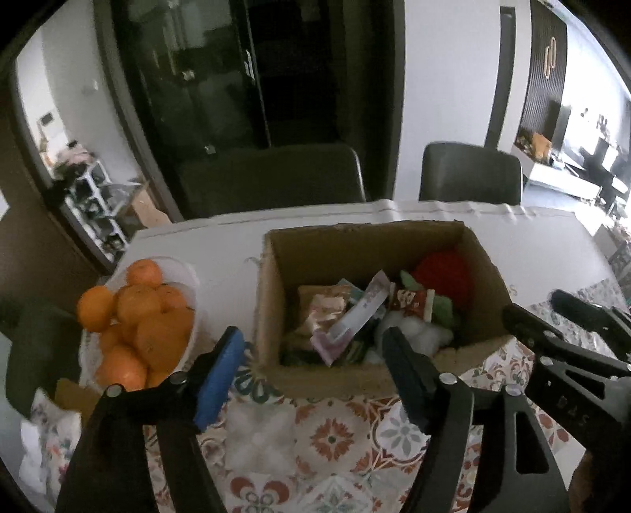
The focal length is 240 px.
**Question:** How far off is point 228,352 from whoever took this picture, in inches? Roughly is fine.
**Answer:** It's 4 in away.

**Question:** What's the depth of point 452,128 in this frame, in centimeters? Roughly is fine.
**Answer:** It's 105 cm away.

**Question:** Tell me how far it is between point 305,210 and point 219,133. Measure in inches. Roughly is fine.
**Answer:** About 42 in.

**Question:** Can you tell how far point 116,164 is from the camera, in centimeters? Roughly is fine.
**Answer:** Estimated at 108 cm.

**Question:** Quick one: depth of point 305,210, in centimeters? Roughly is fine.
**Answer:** It's roughly 51 cm from the lens.

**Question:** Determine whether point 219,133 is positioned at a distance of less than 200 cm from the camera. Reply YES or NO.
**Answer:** YES

